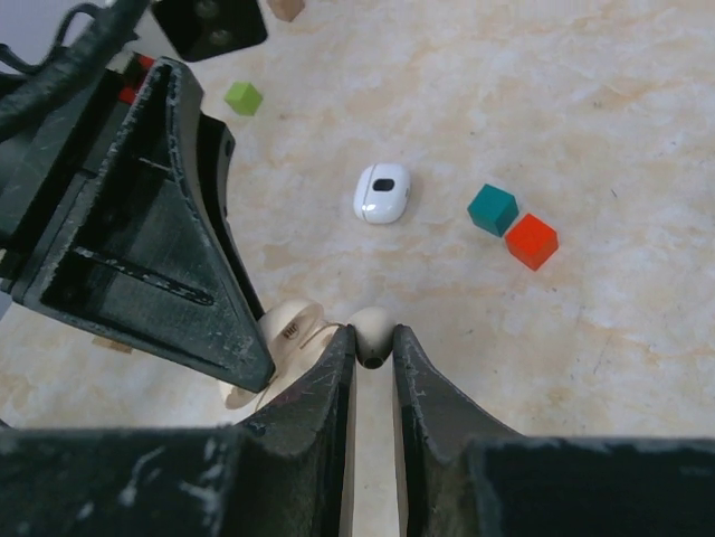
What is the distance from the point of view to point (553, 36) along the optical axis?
0.419 metres

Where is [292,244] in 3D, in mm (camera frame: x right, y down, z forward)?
(-58, -21, 439)

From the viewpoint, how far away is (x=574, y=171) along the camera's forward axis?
355mm

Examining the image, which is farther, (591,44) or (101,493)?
(591,44)

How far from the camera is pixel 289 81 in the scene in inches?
21.53

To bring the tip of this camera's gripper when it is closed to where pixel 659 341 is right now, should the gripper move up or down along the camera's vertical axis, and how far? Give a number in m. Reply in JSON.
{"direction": "down", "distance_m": 0.023}

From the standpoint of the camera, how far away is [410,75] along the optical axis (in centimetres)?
47.2

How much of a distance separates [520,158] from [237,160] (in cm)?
29.6

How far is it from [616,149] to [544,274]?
0.114 metres

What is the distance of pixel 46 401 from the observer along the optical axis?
1.590 feet

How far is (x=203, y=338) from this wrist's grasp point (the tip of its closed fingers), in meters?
0.068

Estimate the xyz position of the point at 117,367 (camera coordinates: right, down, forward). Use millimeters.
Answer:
(-223, 92, 465)

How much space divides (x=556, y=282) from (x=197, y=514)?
32.9 cm

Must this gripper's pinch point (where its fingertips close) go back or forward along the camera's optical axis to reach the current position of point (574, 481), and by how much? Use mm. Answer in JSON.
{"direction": "back", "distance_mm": 118}

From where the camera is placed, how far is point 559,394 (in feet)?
0.966

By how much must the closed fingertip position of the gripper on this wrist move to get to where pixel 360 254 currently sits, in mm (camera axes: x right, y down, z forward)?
(-4, -33, 256)

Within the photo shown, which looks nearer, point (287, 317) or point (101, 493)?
point (101, 493)

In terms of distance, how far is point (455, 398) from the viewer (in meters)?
0.090

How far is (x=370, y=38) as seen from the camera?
20.56 inches

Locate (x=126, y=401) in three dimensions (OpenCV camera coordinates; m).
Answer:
(-0.205, 0.118, 0.442)

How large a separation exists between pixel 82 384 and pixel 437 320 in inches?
13.81

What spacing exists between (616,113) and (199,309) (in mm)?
343

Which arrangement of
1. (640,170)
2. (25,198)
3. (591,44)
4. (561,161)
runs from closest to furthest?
(25,198)
(640,170)
(561,161)
(591,44)

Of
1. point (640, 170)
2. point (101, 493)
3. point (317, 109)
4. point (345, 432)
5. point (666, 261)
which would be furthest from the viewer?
point (317, 109)

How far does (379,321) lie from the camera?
142 mm

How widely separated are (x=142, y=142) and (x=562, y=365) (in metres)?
0.264
